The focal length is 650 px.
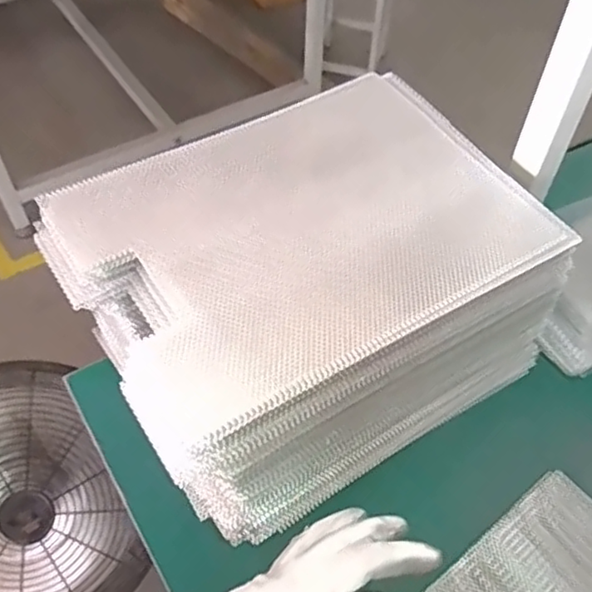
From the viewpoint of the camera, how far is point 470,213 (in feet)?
1.791

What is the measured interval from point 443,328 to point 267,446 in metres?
0.155

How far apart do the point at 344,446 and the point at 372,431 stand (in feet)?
0.099

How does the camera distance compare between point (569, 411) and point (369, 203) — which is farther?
point (569, 411)

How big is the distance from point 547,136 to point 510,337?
0.564 feet

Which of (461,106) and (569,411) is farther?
(461,106)

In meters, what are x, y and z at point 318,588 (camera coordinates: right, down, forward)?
(0.013, 0.168, 0.360)

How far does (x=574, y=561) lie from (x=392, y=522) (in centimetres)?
21.1

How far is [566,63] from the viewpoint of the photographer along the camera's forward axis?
1.625 ft

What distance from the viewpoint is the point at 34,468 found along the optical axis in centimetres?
98.7

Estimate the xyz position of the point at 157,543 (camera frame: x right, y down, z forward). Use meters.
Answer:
(-0.236, 0.422, 1.078)

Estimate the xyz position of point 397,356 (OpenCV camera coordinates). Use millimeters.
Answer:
(72, 43, 457)

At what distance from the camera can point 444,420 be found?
0.595 m

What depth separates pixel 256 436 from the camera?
418 mm

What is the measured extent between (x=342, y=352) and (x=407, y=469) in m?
0.190

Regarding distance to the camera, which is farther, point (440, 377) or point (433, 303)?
point (440, 377)

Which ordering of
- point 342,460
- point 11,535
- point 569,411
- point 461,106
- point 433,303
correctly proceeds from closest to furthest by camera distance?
point 433,303
point 342,460
point 569,411
point 11,535
point 461,106

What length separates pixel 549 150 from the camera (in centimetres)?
54.7

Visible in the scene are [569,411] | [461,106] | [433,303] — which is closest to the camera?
[433,303]

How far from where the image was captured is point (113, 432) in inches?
43.47

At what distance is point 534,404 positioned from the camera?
615 millimetres

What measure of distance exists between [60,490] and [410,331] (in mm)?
762

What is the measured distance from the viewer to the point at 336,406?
44.8 centimetres
